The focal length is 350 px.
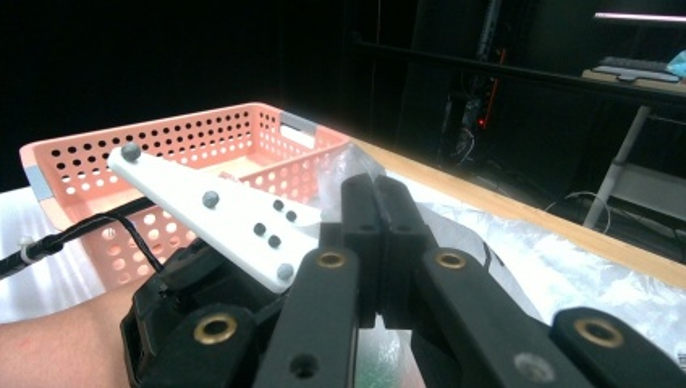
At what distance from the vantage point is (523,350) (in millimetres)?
50

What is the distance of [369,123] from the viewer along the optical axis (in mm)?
1661

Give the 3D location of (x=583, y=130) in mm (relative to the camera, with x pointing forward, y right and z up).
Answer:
(1533, 1057, 279)

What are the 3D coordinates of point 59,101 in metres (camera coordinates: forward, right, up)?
(1.007, -0.818, 0.268)

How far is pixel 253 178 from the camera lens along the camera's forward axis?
342 mm

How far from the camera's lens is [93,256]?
10.43 inches

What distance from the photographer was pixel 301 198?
0.406 metres

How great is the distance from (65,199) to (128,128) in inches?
4.20

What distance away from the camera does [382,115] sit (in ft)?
5.245

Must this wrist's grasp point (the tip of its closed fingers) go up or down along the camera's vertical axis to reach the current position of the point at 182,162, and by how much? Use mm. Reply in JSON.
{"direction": "up", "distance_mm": 50}

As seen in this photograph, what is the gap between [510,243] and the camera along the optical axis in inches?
13.45

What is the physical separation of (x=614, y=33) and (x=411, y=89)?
3.023 feet

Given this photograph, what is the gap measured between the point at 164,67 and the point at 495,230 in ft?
3.973

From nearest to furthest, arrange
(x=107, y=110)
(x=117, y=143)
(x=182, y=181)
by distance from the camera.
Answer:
(x=182, y=181), (x=117, y=143), (x=107, y=110)

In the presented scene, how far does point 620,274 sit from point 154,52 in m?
1.315

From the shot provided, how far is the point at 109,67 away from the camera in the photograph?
1067mm

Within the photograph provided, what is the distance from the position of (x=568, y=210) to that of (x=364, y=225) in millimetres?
1883

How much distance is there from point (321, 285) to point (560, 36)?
2.084 m

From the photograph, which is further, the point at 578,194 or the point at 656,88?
the point at 578,194

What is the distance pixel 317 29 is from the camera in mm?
1456

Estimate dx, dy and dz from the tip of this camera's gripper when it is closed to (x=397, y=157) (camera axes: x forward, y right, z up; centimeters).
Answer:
(50.9, 8.8, 7.0)

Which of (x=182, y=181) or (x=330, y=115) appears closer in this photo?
(x=182, y=181)

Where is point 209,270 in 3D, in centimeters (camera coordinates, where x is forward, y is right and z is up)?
(12.7, -4.8, -2.8)

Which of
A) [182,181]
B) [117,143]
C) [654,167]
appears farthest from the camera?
[654,167]

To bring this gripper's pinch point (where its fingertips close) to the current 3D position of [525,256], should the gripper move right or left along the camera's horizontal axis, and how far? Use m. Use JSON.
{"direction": "right", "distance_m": 0.162}

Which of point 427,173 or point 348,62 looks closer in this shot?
point 427,173

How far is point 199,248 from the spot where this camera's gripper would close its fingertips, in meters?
0.067
